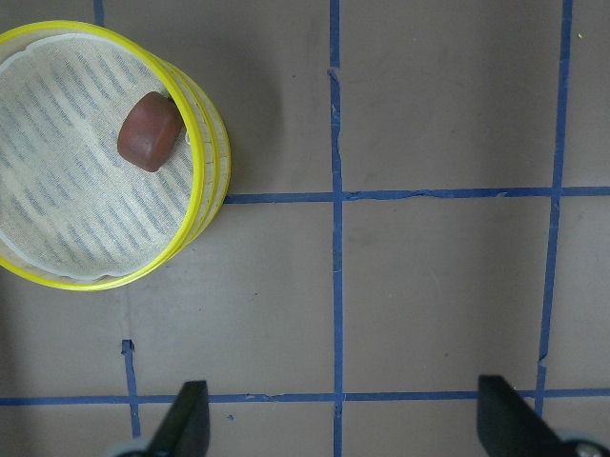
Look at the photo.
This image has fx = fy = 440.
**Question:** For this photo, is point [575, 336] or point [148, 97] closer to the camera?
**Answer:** point [148, 97]

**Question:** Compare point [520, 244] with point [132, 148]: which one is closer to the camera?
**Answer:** point [132, 148]

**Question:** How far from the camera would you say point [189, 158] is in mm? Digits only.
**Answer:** 392

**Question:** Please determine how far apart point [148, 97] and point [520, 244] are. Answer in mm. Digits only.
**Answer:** 407

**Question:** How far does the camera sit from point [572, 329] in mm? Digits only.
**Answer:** 503

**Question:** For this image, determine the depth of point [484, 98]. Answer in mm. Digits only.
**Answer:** 461

